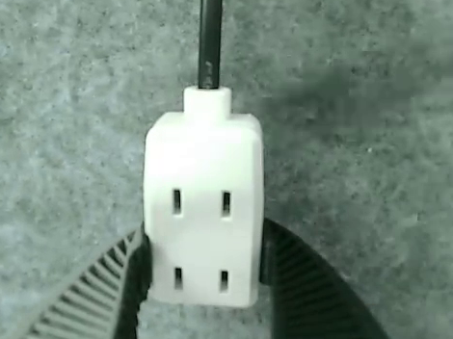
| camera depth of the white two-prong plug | 107 millimeters |
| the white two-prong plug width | 30 millimeters |
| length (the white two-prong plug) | 56 millimeters |
